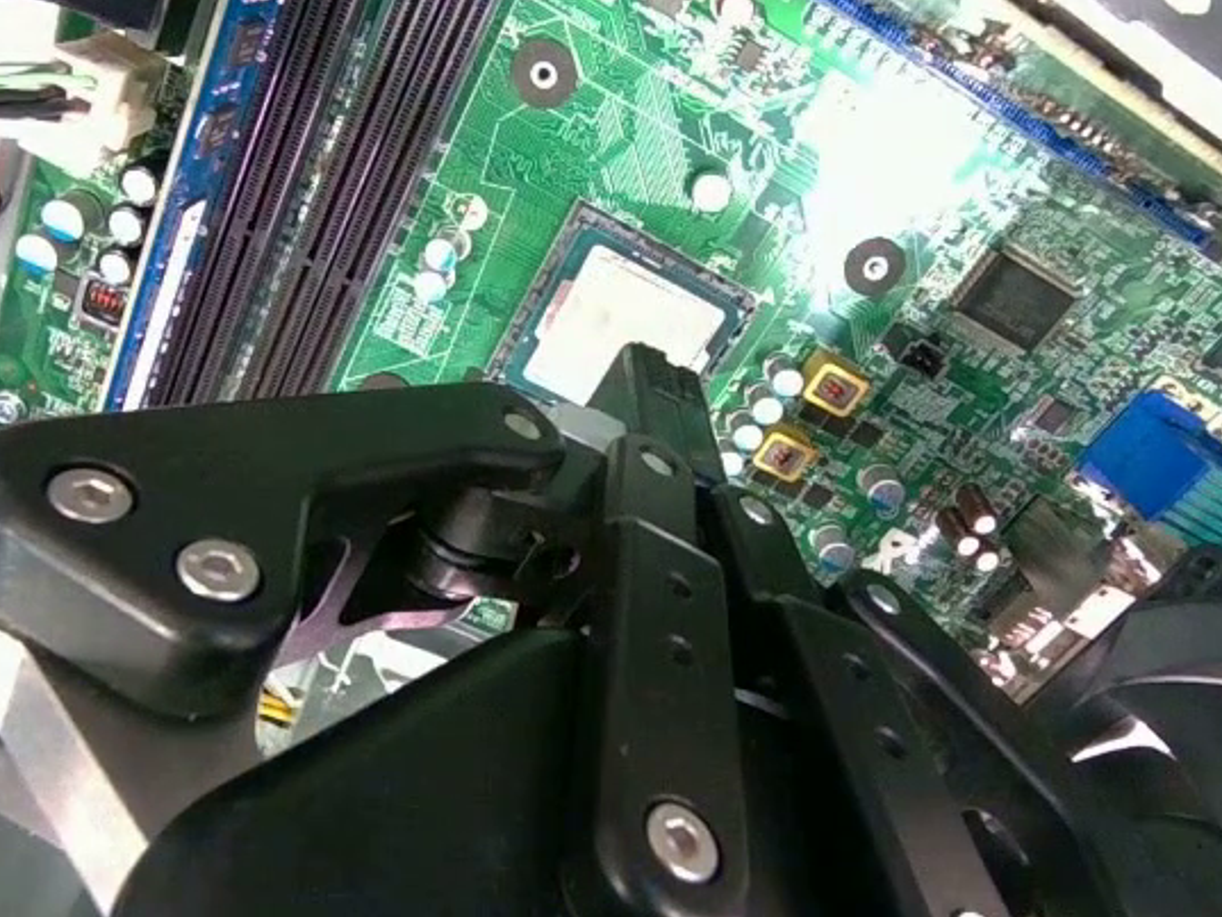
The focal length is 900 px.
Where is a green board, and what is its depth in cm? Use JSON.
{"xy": [843, 146], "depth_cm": 17.2}
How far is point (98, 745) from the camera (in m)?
0.067
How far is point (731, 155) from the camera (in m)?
0.173
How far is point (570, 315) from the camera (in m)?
0.184
